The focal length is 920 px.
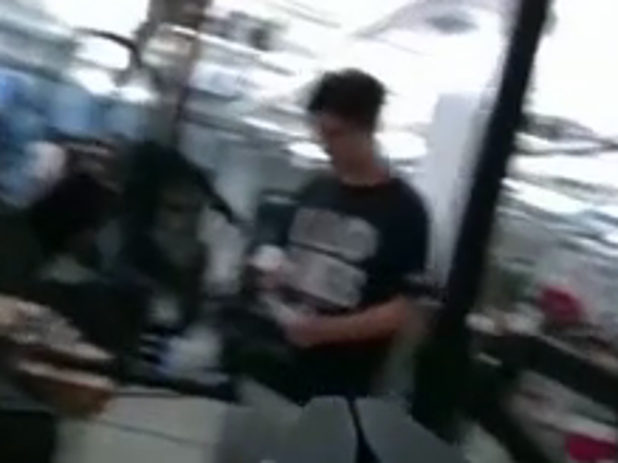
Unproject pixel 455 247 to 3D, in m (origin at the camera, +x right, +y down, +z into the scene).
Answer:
(0.129, 0.015, 0.816)

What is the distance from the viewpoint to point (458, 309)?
0.812 metres

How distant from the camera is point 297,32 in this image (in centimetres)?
474.2

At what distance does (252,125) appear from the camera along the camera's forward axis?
4.779 metres

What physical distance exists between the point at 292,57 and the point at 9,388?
13.532 ft

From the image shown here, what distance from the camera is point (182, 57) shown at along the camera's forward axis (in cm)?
421.1

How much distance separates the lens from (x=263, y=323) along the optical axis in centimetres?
199.5

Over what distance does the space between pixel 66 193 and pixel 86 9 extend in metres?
4.449

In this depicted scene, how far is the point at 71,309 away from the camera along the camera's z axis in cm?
59.2

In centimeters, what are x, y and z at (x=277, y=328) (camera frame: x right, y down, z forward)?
(-6.9, 21.3, 198.0)

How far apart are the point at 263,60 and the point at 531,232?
1.618 metres

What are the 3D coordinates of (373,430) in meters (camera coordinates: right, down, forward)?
(0.007, 0.021, 0.095)

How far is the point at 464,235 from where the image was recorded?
811mm

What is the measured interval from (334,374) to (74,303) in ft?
4.663

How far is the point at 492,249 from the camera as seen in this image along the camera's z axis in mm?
818

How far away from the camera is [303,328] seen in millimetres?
1955
